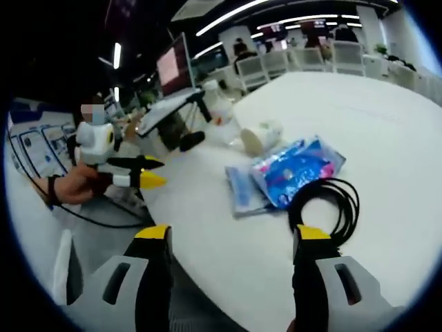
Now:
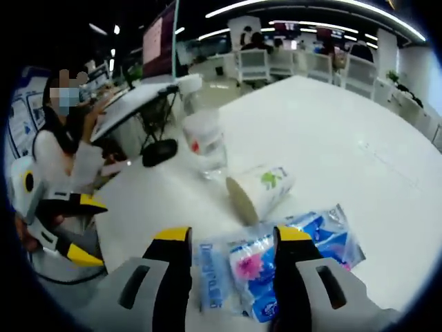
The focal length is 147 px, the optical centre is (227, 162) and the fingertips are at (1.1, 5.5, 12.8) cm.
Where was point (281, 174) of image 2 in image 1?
[272, 123]
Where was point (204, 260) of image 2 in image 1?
[233, 173]
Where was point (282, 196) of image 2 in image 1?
[276, 137]
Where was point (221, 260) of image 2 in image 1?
[245, 176]
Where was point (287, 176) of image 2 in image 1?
[276, 123]
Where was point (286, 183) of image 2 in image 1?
[276, 128]
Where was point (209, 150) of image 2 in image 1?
[228, 121]
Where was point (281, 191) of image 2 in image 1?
[273, 131]
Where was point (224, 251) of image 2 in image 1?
[245, 170]
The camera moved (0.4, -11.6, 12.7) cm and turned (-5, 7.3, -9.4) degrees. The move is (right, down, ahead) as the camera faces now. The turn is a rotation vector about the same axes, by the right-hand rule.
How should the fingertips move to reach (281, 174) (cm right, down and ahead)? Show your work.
Match in image 1: (272, 123)
Lens distortion: too large to triangulate
Depth ≈ 18.1 cm
Right of the camera ≈ 7.1 cm
Down from the camera ≈ 1.5 cm
From the fingertips = (right, down, depth) − fingertips = (7.1, 1.5, 18.1) − (1.1, 5.5, 12.8) = (6.0, -4.0, 5.3) cm
If I closed now, would that point be between the fingertips? no
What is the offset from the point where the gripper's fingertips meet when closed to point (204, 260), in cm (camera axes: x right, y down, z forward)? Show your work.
Match in image 1: (233, 173)
Lens distortion: too large to triangulate
Depth ≈ 14.4 cm
Right of the camera ≈ -2.6 cm
Down from the camera ≈ 11.5 cm
From the fingertips = (right, down, depth) − fingertips = (-2.6, 11.5, 14.4) − (1.1, 5.5, 12.8) = (-3.7, 6.0, 1.6) cm
If I closed now, would that point be between the fingertips? no
